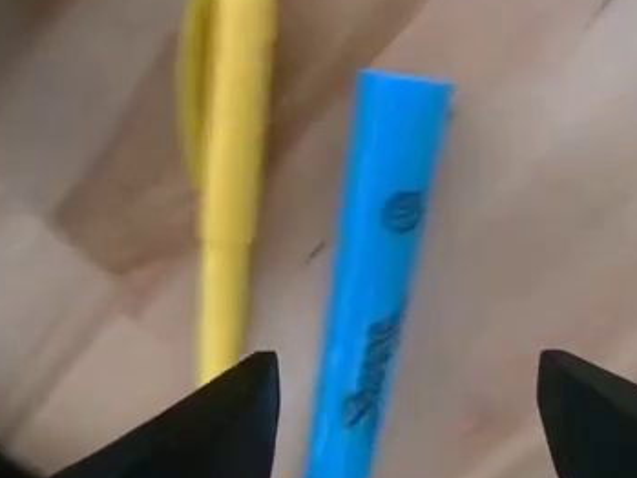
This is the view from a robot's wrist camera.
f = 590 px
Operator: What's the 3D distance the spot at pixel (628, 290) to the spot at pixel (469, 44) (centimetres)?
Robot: about 6.6 centimeters
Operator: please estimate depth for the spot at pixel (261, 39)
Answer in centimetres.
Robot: about 11.6 centimeters
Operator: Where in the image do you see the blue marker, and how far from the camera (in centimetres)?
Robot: (371, 311), 12.0 centimeters
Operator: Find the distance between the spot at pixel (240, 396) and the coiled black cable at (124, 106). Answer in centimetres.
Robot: not in this picture
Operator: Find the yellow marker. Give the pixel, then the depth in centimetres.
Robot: (229, 201), 12.4 centimeters
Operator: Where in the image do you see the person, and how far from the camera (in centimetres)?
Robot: no person in view
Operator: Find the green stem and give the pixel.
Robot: not found
